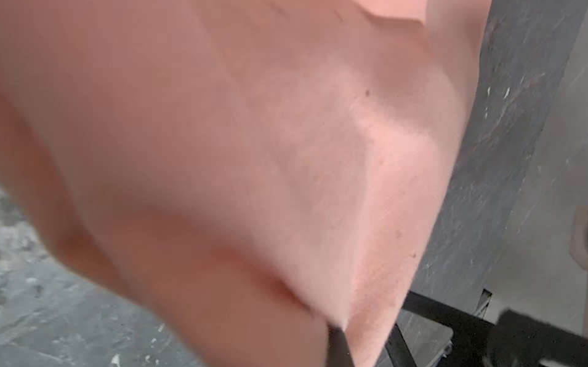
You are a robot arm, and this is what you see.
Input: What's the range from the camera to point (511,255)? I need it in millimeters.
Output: about 626 millimeters
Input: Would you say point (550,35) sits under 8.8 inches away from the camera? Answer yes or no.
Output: no
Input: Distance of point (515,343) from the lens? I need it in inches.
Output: about 4.8 inches
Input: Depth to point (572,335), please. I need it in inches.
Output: about 4.9 inches
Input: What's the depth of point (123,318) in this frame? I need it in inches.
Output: about 6.0 inches
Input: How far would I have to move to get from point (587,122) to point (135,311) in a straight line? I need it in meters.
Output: about 0.580 meters
